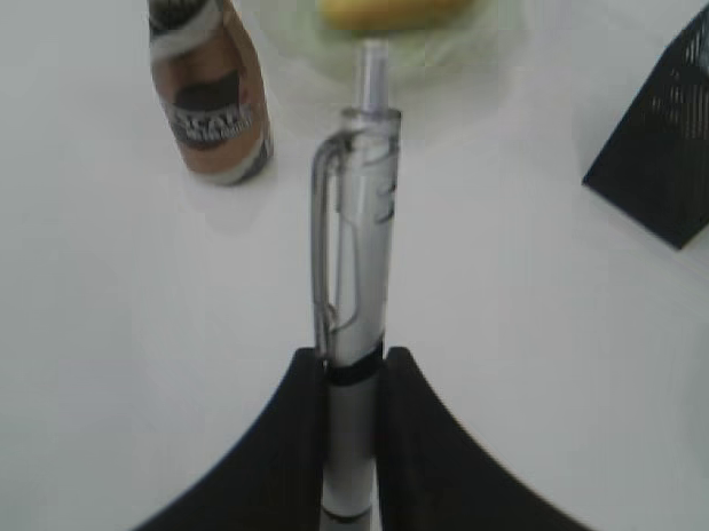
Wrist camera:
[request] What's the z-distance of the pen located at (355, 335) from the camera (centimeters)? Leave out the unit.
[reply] 10.5
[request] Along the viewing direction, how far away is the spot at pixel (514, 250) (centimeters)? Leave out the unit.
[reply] 34.4
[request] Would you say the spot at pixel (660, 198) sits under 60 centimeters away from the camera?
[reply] yes
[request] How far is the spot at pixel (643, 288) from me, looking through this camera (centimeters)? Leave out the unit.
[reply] 33.4
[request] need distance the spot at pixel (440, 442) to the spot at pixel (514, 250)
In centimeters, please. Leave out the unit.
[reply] 27.7
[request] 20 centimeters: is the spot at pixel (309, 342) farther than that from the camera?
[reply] yes
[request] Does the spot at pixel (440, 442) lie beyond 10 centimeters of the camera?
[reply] no
